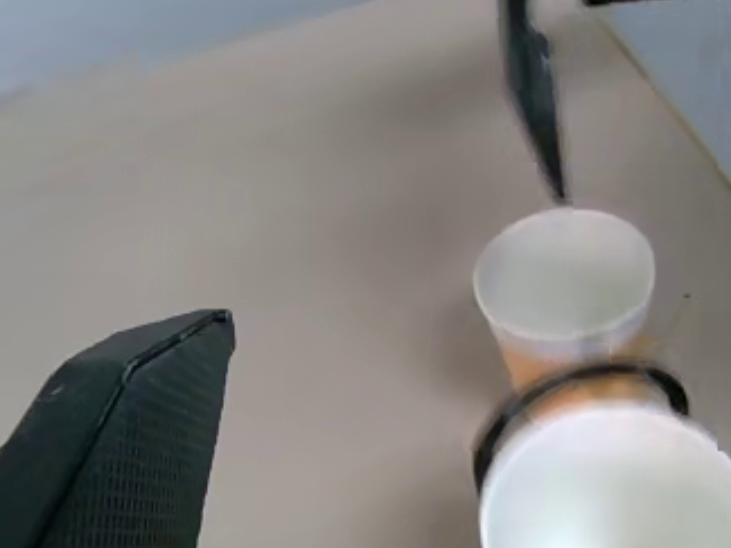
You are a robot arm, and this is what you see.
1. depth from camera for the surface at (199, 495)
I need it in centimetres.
9.3 cm
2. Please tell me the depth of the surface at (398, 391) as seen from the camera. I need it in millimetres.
425 mm
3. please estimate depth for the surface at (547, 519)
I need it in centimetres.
26.5 cm
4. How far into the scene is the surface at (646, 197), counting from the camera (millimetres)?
475 mm
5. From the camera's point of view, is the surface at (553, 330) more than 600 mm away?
no
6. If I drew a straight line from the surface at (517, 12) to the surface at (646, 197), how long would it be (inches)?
8.0 in
